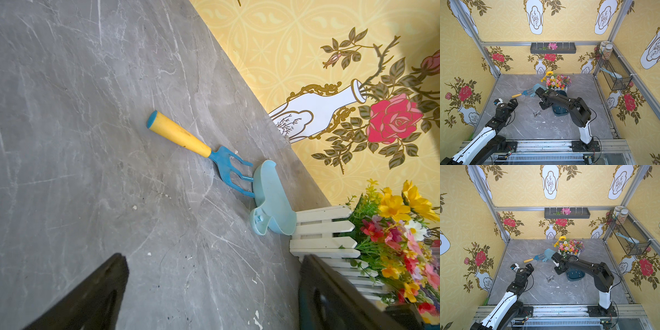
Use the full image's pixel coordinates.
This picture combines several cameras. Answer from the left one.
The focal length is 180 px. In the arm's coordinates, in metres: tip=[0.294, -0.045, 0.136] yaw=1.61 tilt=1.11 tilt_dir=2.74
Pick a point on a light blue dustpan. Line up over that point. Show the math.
Light blue dustpan: at (271, 200)
Where the gripper would land: (124, 262)
Offset right in the picture ≈ 0.280 m
Offset up in the picture ≈ 0.109 m
Picture right, in the arm's axes = (cos(yaw), sin(yaw)) = (cos(1.61), sin(1.61)) = (-0.039, 0.999)
Picture up, in the arm's axes = (-sin(yaw), cos(yaw)) = (-0.999, -0.039)
Move = offset right · picture right + offset up · picture up = 0.280 · (-0.039, 0.999) + 0.109 · (-0.999, -0.039) = (-0.120, 0.275) m
New position = tip + move = (0.294, -0.045) + (-0.120, 0.275) = (0.174, 0.230) m
Length of the move = √((-0.120)² + 0.275²) = 0.300 m
Lined up before moving (within 0.02 m)? 0.300 ≥ 0.02, so no
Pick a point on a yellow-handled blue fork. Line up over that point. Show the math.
Yellow-handled blue fork: at (191, 140)
Where the gripper would land: (124, 262)
Offset right in the picture ≈ 0.056 m
Offset up in the picture ≈ 0.148 m
Picture right, in the arm's axes = (cos(yaw), sin(yaw)) = (cos(1.61), sin(1.61)) = (-0.039, 0.999)
Picture up, in the arm's axes = (-sin(yaw), cos(yaw)) = (-0.999, -0.039)
Move = offset right · picture right + offset up · picture up = 0.056 · (-0.039, 0.999) + 0.148 · (-0.999, -0.039) = (-0.150, 0.050) m
New position = tip + move = (0.294, -0.045) + (-0.150, 0.050) = (0.144, 0.005) m
Length of the move = √((-0.150)² + 0.050²) = 0.158 m
Lined up before moving (within 0.02 m)? 0.158 ≥ 0.02, so no
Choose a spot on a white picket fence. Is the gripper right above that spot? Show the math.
White picket fence: at (322, 228)
Where the gripper would land: (124, 262)
Offset right in the picture ≈ 0.344 m
Offset up in the picture ≈ 0.056 m
Picture right, in the arm's axes = (cos(yaw), sin(yaw)) = (cos(1.61), sin(1.61)) = (-0.039, 0.999)
Picture up, in the arm's axes = (-sin(yaw), cos(yaw)) = (-0.999, -0.039)
Move = offset right · picture right + offset up · picture up = 0.344 · (-0.039, 0.999) + 0.056 · (-0.999, -0.039) = (-0.069, 0.341) m
New position = tip + move = (0.294, -0.045) + (-0.069, 0.341) = (0.225, 0.296) m
Length of the move = √((-0.069)² + 0.341²) = 0.348 m
Lined up (within 0.02 m)? 0.348 ≥ 0.02, so no
